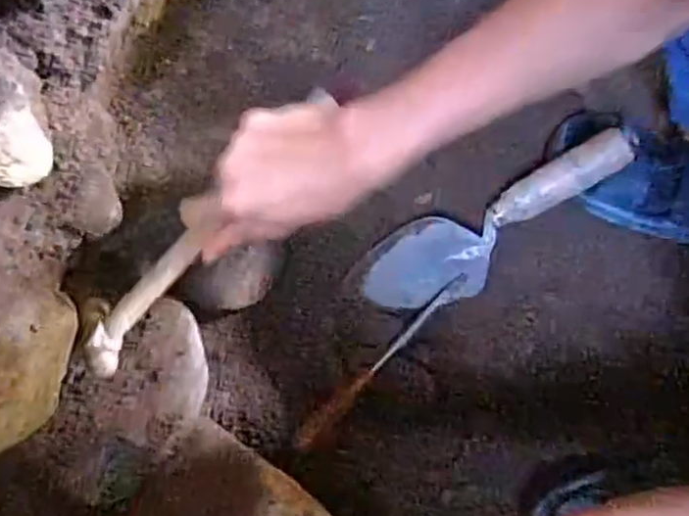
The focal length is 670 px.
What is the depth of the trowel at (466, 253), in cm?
58.9
